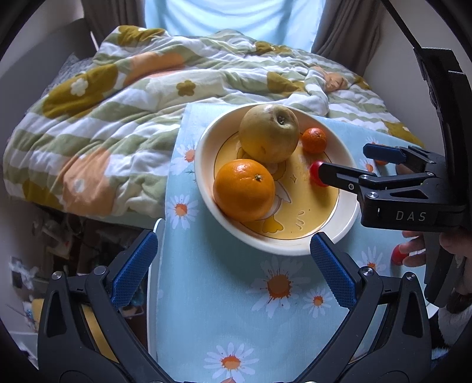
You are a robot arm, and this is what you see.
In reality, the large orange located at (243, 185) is five centimetres wide.
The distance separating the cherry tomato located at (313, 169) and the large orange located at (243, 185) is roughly ten centimetres.
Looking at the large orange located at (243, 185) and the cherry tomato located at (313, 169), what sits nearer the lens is the large orange.
